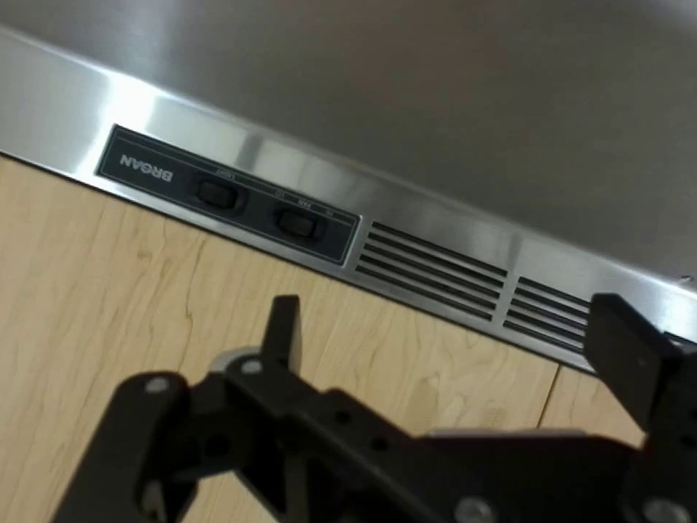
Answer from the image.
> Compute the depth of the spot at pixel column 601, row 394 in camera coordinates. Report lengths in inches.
12.0
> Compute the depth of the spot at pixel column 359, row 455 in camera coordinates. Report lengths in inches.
3.2
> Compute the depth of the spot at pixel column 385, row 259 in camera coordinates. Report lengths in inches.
11.6
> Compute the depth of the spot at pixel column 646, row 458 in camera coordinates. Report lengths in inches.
3.1
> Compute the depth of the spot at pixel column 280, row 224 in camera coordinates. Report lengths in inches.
11.4
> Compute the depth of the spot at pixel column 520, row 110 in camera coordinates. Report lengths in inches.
8.4
